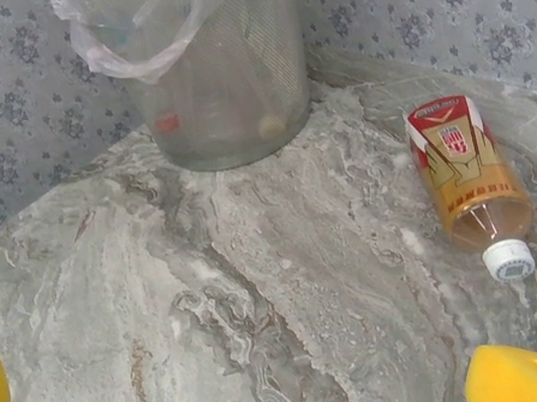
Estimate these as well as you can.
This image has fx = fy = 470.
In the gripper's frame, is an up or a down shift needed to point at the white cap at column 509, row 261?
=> down
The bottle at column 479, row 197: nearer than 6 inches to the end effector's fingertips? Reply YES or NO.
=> NO
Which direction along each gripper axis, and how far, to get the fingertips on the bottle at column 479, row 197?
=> right: 7.3 inches / down: 3.1 inches / forward: 9.7 inches
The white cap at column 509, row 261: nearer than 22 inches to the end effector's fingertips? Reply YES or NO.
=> YES
